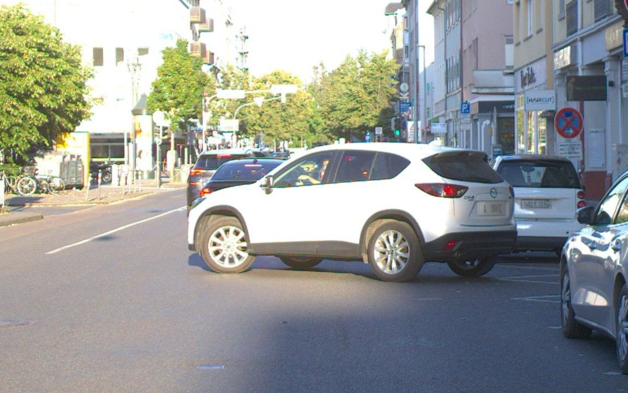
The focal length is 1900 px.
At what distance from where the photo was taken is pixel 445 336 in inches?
616

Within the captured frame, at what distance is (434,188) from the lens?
73.8 feet

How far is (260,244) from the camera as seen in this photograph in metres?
24.3

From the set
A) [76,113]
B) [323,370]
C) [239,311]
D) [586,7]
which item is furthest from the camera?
[76,113]

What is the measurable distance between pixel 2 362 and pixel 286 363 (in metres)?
2.06

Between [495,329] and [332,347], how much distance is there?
6.82 ft

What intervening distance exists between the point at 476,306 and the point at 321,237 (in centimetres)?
488

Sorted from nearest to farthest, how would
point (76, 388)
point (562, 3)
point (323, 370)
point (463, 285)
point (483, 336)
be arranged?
point (76, 388), point (323, 370), point (483, 336), point (463, 285), point (562, 3)

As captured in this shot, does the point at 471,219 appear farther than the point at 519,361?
Yes

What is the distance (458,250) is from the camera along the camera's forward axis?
22.2 m

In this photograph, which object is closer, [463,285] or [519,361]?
[519,361]

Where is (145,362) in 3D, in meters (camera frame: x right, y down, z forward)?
(-1.21, 1.18, 13.64)

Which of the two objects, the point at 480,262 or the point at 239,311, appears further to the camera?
the point at 480,262

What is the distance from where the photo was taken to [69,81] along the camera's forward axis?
75.7 metres

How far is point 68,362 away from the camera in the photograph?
1378cm

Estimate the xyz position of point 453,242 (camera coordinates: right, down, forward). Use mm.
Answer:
(1647, 534, 22402)

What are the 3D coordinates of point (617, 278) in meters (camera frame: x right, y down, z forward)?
(2.23, 0.60, 13.95)

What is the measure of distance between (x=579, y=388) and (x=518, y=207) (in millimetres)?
10619

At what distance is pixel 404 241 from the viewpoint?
74.8 ft

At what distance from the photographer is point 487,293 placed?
21.0 m

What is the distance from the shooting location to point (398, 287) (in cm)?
2152

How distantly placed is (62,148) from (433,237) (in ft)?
183

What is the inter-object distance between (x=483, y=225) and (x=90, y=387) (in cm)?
1084
